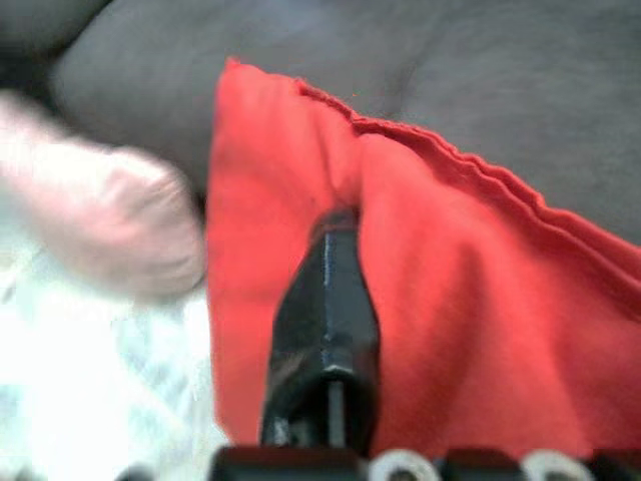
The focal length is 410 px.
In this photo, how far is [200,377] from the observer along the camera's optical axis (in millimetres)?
768

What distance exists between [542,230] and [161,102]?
589 mm

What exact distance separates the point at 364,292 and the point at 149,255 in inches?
28.17

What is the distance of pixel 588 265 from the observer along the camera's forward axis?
64mm

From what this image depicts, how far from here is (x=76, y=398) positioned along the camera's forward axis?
75.9 centimetres

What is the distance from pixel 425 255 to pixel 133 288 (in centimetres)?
82.7

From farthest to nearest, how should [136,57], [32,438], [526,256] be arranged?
[32,438], [136,57], [526,256]

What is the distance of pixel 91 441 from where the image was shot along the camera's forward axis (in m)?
0.72

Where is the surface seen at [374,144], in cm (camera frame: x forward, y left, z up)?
(9.2, -1.3, 2.0)

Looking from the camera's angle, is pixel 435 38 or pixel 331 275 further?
pixel 435 38

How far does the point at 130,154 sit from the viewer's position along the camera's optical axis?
632 millimetres

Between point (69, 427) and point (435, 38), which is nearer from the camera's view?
point (435, 38)

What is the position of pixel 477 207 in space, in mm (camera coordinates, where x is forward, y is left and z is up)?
(76, -30, 5)

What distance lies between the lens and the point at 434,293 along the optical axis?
6.2 cm

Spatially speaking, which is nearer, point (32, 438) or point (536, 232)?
point (536, 232)

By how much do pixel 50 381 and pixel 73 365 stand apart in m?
0.05

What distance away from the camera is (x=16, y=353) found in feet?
2.64

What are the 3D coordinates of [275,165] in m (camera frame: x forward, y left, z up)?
(0.117, 0.012, 0.019)

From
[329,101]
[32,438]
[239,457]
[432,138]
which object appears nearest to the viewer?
[239,457]

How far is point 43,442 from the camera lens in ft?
2.38

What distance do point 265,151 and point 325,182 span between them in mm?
29

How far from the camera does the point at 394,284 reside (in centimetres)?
6.2

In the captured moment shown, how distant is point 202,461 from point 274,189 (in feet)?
2.39
